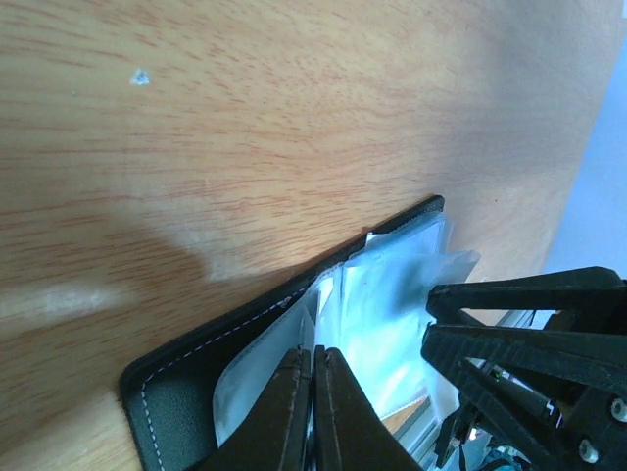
how much to move the arm left or right and up or down so it lines up with the card holder @ (168, 385)
Use cm.
=> 3.5 to the left and 0.1 down
Could you estimate how far the card holder @ (168, 385) is from the camera? Use cm. Digits only.
=> 9.2
